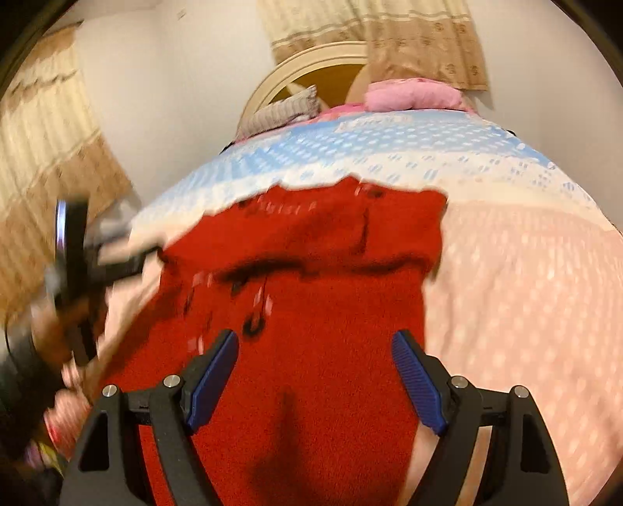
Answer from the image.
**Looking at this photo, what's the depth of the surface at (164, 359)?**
20.1 cm

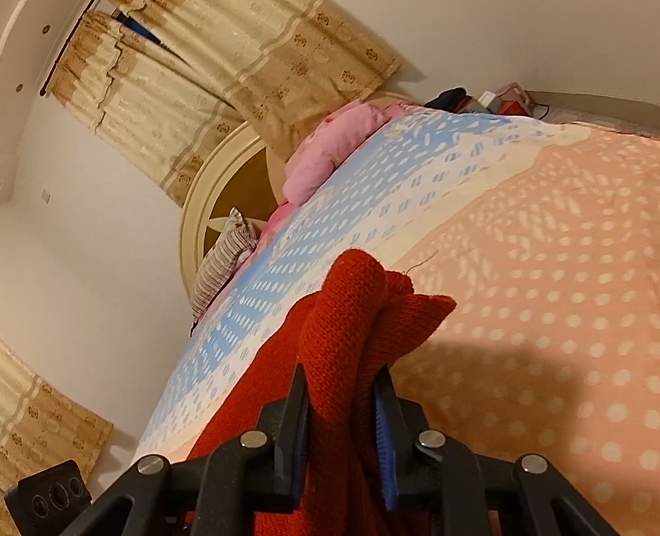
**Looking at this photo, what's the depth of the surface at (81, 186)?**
196.1 cm

